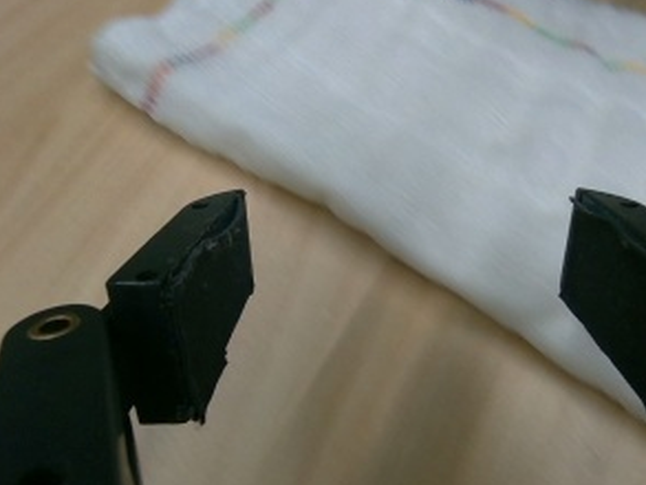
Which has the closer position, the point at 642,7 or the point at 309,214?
the point at 309,214

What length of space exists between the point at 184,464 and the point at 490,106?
135mm

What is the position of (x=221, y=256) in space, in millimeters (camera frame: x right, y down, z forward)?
(-18, 3, 92)

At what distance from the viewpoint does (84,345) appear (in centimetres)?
7.0

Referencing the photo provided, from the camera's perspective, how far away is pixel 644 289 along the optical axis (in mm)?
67

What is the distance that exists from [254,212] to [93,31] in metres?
0.110

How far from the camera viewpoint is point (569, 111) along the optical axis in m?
0.147

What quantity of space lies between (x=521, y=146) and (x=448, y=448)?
0.295 feet

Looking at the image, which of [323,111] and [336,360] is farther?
[323,111]

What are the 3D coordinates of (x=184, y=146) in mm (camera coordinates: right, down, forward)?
(-47, -33, 170)

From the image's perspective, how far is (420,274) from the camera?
14.0 centimetres

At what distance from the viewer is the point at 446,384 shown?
12.6 centimetres

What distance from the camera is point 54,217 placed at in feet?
0.530

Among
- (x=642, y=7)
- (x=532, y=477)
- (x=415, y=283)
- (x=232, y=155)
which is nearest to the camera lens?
(x=532, y=477)

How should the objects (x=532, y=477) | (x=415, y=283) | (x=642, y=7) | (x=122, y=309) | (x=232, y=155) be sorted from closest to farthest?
(x=122, y=309)
(x=532, y=477)
(x=415, y=283)
(x=232, y=155)
(x=642, y=7)

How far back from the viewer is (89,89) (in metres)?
0.185

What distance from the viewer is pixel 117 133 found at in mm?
174

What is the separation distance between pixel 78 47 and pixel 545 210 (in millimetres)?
183

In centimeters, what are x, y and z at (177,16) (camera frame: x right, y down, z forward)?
(-5.3, -8.4, 18.2)

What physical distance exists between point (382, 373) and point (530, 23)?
136mm

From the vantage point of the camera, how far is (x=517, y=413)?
0.397 feet

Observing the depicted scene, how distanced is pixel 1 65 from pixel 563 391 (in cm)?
22.6

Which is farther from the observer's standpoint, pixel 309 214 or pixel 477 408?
pixel 309 214
